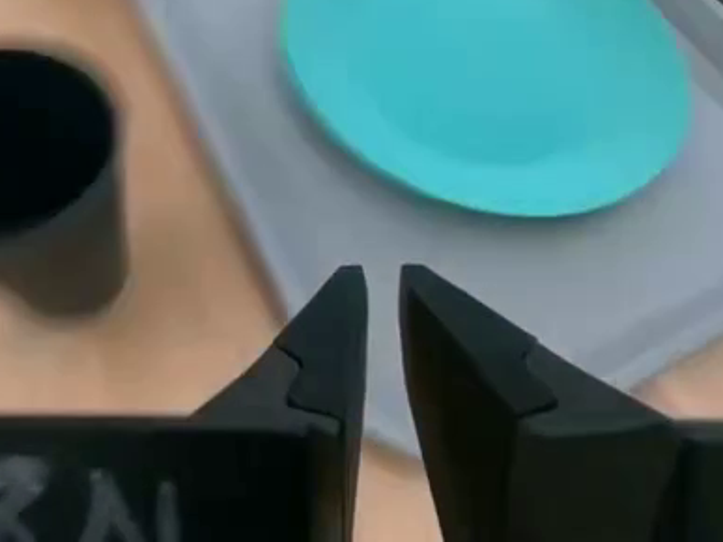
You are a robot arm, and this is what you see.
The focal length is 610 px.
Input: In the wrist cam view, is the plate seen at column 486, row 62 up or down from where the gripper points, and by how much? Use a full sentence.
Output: According to the wrist camera, the plate seen at column 486, row 62 sits relative to the claw's center line at 4 mm up.
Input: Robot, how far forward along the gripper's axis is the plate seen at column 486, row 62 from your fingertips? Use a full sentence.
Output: The approach-axis offset between the TCP and the plate seen at column 486, row 62 is 309 mm.
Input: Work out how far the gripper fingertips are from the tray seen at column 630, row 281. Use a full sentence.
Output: The tray seen at column 630, row 281 is located 263 mm from the end effector's fingertips.
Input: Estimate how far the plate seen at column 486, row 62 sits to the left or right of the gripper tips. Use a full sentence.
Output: I need to move sideways to line up with the plate seen at column 486, row 62, and the move is 102 mm right.
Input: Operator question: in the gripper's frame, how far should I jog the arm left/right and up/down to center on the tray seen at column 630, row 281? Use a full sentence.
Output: To line the gripper up with the tray seen at column 630, row 281 in its own frame, it should move 156 mm right and 94 mm down.
